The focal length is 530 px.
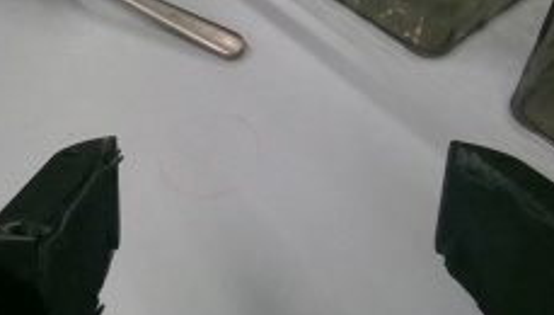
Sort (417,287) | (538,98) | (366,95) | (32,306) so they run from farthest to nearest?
1. (366,95)
2. (538,98)
3. (417,287)
4. (32,306)

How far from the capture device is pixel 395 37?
0.749 ft

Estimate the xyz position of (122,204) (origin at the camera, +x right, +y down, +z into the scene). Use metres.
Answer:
(-0.057, 0.017, 0.190)

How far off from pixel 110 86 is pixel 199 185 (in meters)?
0.069

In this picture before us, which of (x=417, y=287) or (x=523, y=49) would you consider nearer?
(x=417, y=287)

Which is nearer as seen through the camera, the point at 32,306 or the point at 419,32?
the point at 32,306

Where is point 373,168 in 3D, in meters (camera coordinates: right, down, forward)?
(0.034, 0.004, 0.192)

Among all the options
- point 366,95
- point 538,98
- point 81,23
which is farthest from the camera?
point 81,23

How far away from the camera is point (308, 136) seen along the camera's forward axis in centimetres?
20.2

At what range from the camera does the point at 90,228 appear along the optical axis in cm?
8.1

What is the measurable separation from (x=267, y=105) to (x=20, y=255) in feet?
0.507

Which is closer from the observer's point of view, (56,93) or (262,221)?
(262,221)

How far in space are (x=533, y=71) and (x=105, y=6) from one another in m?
0.194

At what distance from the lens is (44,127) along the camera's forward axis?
0.214m

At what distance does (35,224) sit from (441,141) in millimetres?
159

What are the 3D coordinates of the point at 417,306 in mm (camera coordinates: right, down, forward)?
(41, 44, 163)

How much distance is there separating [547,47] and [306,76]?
3.42 inches

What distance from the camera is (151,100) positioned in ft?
0.715

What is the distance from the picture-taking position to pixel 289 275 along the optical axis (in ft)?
0.561

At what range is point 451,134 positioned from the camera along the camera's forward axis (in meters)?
0.198

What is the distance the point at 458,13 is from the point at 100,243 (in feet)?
0.559

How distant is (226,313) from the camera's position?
0.540 feet

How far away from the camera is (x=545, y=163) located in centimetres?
18.9
